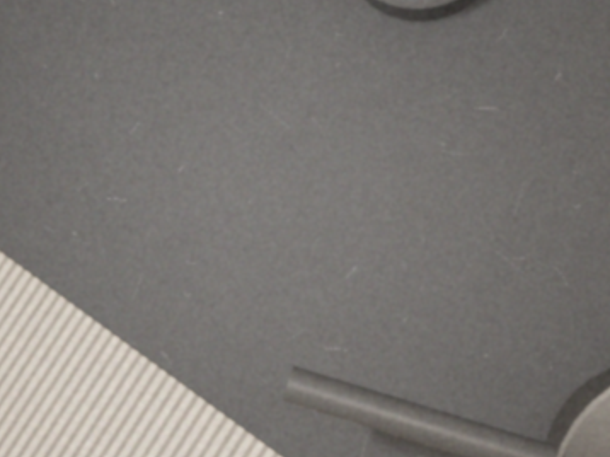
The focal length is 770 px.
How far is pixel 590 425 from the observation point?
54.0 cm

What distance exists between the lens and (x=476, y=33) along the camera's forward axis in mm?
591

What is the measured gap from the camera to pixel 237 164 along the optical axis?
62.4 centimetres

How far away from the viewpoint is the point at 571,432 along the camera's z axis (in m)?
0.458
